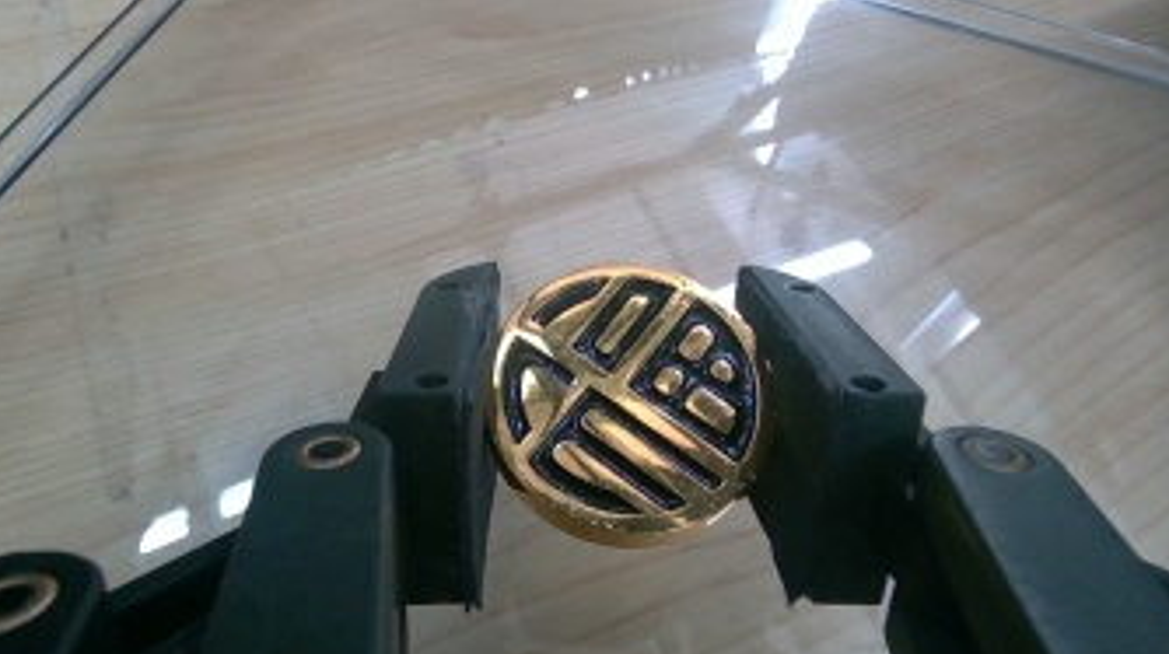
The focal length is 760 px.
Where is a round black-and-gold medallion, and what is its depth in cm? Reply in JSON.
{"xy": [624, 375], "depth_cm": 9.5}
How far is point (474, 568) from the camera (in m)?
0.08
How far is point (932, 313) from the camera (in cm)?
16.1
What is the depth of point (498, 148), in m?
0.18
